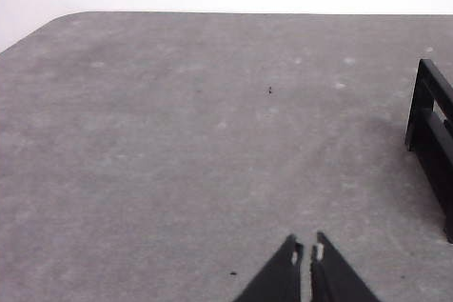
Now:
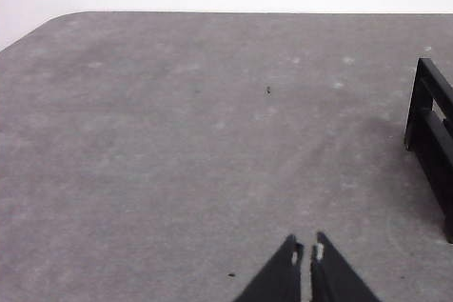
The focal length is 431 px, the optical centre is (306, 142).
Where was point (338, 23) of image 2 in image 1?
[339, 24]
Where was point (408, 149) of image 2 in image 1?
[409, 149]
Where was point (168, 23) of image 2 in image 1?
[170, 23]
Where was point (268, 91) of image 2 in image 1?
[270, 92]
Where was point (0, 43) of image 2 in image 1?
[2, 42]
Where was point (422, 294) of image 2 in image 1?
[422, 294]
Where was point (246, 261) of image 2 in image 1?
[248, 260]
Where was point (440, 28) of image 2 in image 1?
[441, 29]
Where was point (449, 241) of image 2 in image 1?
[450, 241]
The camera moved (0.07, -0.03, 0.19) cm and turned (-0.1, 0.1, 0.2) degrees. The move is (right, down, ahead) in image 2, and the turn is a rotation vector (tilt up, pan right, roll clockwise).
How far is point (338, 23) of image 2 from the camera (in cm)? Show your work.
Match in image 1: (339, 24)
Lens distortion: small
Corrected for the turn = (339, 24) rotated by (0.1, -0.1, -0.2) degrees = (338, 23)
Parallax in x = 338 - 338 = 0 px, too small to triangulate
Estimated depth ≈ 66.3 cm
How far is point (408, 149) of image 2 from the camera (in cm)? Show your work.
Match in image 1: (409, 149)
Lens distortion: small
Corrected for the turn = (409, 149) rotated by (0.1, -0.1, -0.2) degrees = (408, 148)
Parallax in y = 148 - 149 = -1 px, too small to triangulate
Estimated depth ≈ 37.1 cm
